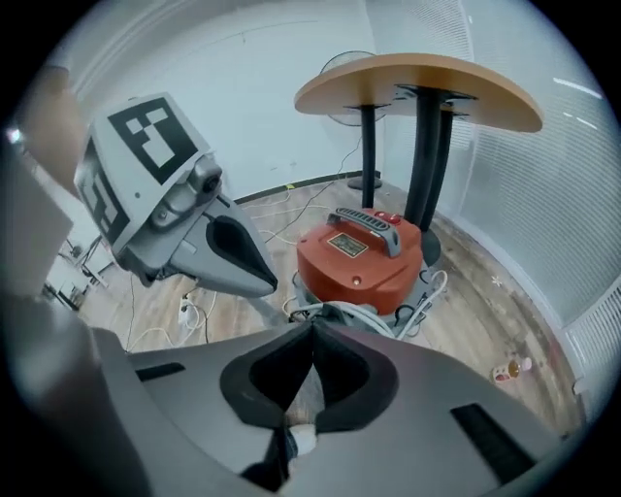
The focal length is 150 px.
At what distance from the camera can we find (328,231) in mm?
275

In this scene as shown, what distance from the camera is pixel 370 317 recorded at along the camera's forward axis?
0.180 m

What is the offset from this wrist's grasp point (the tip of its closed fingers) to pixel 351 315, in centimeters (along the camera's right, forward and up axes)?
(6.0, 8.4, -4.1)

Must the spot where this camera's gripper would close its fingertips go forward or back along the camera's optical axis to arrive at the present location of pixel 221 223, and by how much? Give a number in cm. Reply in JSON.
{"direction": "forward", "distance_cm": 2.0}

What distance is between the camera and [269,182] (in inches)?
68.15

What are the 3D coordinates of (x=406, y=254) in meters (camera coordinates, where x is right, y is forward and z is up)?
(0.154, 0.220, -0.010)

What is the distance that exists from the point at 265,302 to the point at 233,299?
0.630 feet

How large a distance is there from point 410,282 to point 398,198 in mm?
1369

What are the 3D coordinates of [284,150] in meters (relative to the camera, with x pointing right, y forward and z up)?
(-0.348, 1.555, 1.177)

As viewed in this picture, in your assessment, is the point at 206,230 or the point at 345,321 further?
the point at 345,321

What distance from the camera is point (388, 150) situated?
1.455 metres

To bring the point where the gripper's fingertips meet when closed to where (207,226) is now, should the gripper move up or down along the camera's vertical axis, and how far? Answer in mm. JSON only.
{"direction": "up", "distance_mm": 72}

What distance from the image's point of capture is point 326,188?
66.43 inches

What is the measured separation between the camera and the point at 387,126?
129.2 cm

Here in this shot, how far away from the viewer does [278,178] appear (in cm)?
173.3

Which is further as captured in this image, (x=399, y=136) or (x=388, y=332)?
(x=399, y=136)

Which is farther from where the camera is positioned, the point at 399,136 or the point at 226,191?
the point at 226,191

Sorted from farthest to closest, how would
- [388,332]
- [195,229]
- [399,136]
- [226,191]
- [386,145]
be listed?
[226,191]
[386,145]
[399,136]
[388,332]
[195,229]

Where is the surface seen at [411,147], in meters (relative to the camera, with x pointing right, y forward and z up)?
(0.965, 1.105, 0.999)

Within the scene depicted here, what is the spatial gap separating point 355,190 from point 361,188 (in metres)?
0.071

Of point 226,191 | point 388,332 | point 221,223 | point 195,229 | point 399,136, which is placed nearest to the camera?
point 195,229

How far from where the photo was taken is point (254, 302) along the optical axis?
0.671 metres

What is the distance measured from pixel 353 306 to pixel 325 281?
0.052 m

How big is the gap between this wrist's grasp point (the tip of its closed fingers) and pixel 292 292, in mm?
617

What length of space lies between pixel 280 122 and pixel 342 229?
1809 mm

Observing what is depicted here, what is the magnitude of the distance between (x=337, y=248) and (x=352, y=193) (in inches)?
56.98

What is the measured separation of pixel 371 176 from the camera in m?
0.777
